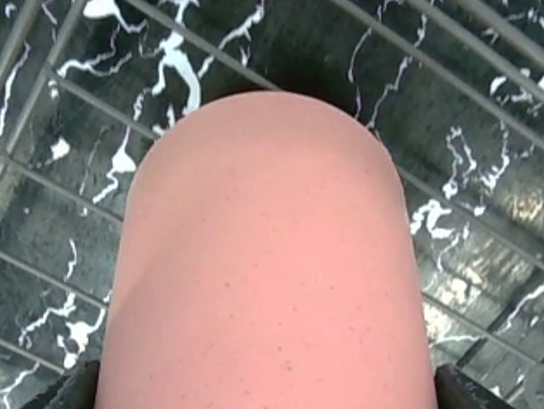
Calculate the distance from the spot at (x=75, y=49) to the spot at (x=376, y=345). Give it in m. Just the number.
0.151
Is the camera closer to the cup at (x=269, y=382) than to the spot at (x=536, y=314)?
yes
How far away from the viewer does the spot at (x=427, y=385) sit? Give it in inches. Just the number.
4.7
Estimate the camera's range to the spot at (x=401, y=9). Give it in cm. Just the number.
21.5
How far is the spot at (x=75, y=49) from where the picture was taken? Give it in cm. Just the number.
21.9
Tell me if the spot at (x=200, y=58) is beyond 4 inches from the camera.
yes
